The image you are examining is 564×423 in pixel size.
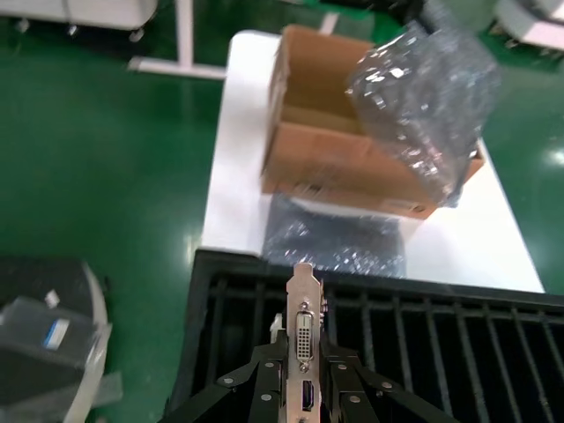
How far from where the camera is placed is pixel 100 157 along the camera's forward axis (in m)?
1.428

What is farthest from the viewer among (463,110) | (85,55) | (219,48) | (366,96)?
(219,48)

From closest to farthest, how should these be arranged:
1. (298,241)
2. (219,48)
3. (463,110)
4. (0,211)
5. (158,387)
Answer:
(463,110)
(298,241)
(158,387)
(0,211)
(219,48)

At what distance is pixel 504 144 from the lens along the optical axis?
78.94 inches

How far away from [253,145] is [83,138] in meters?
1.148

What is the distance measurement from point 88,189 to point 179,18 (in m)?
0.857

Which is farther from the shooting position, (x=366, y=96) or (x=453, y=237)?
(x=453, y=237)

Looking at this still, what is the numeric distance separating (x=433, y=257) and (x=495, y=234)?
16.2 centimetres

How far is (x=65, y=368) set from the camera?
32.76 inches

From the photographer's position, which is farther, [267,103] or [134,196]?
[134,196]

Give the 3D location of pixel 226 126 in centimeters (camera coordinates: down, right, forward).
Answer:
(-16.7, -11.1, 66.2)

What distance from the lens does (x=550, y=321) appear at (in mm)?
432

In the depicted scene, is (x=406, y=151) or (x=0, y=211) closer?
(x=406, y=151)

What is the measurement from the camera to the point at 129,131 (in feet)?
5.017

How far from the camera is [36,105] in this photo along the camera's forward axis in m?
1.495

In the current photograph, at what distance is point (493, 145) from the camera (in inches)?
77.52

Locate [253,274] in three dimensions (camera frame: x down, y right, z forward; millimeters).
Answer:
(64, -32, 365)

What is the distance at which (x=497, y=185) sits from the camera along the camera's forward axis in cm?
73.1

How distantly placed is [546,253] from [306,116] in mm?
1564

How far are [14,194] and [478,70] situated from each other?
1.504 m

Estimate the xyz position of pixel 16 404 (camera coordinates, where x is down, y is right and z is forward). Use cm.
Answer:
(43.7, -61.5, 78.6)

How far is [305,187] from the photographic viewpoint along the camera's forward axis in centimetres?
56.9

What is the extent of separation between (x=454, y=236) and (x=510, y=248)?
11.7cm
